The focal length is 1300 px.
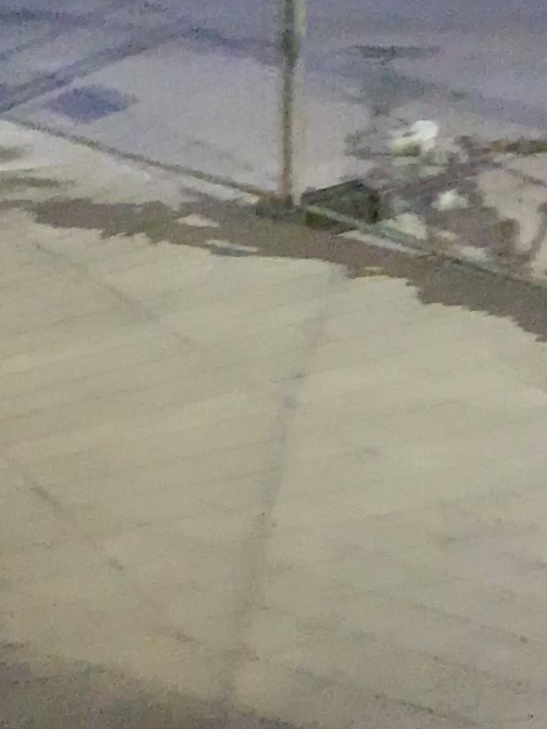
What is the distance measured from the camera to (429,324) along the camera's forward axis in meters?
4.47

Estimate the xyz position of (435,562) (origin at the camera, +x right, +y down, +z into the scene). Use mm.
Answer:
(363, 444, 2885)

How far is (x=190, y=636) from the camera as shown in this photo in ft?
8.53

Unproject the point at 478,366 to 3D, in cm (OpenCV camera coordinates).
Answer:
(64, 1, 408)

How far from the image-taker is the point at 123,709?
2359 millimetres

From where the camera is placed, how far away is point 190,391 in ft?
12.8

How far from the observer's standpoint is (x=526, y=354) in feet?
13.7

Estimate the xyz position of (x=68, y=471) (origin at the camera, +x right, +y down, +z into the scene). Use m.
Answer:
(-0.54, 0.28, 3.38)

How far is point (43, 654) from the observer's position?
2.54 meters

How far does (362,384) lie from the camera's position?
155 inches

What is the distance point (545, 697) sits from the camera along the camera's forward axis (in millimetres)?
2393

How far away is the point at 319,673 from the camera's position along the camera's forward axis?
2473 millimetres
